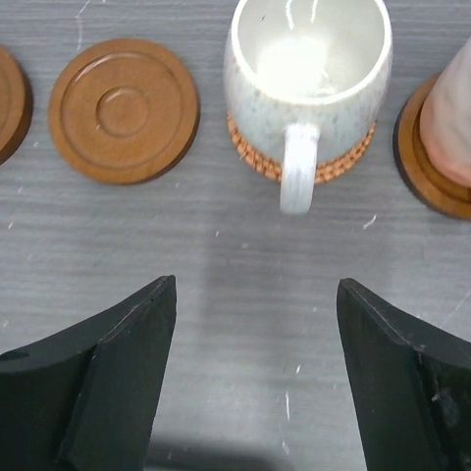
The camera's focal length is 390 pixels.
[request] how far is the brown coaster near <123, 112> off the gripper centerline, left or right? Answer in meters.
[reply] 0.098 m to the left, roughly.
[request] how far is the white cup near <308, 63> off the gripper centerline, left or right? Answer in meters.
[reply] 0.031 m to the right, roughly.
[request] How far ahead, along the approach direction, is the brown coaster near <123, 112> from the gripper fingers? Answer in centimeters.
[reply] Roughly 16.7 cm ahead of the tips.
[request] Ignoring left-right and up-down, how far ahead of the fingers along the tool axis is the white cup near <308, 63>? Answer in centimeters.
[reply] Around 14.6 cm forward.
